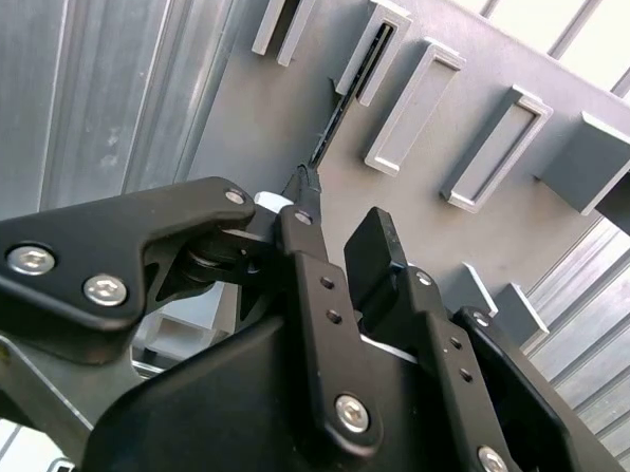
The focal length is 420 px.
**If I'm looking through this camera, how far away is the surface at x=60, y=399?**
2.4 in.

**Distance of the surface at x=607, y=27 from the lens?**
7.3 in.

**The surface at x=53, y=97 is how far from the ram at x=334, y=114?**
5.3 in.

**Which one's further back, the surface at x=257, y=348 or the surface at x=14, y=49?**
The surface at x=14, y=49.

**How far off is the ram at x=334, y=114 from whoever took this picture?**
7.1 in.

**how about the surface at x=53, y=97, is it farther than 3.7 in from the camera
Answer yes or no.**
Yes.

